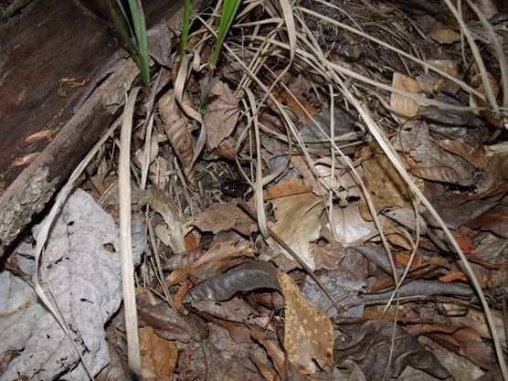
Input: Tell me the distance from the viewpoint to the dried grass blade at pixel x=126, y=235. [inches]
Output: 18.4 in.
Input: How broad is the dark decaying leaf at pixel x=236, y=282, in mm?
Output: 18 mm.
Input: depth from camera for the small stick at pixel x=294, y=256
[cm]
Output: 57.0 cm.
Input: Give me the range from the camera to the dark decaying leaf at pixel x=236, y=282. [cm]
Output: 55.3 cm.
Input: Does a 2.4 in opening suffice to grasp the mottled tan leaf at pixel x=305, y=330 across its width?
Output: Yes.
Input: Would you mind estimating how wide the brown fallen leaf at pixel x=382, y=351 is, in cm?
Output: 4.7 cm.
